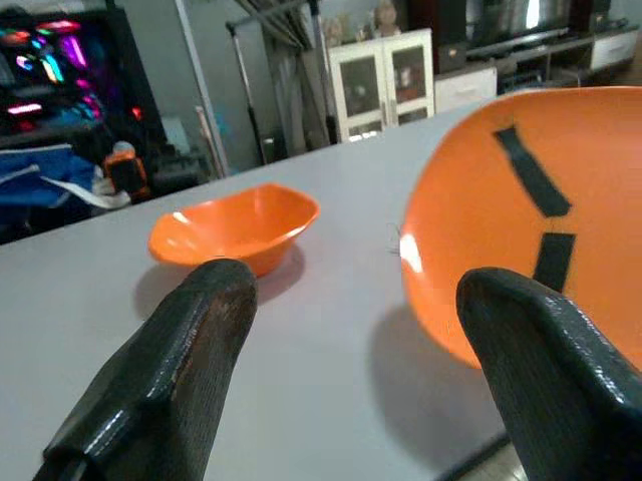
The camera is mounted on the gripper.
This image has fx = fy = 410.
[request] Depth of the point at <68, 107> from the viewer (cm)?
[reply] 107
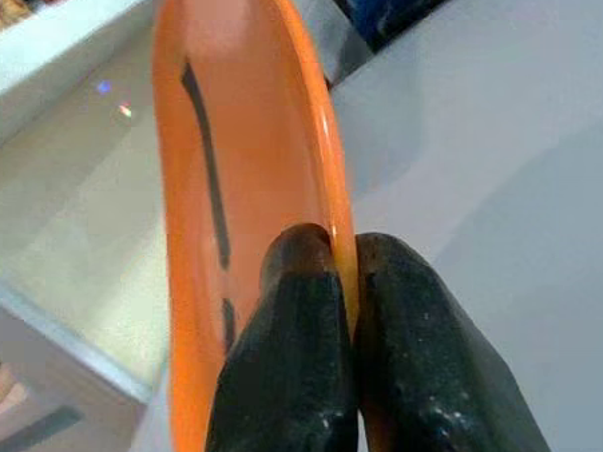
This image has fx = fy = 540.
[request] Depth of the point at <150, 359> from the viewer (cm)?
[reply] 56
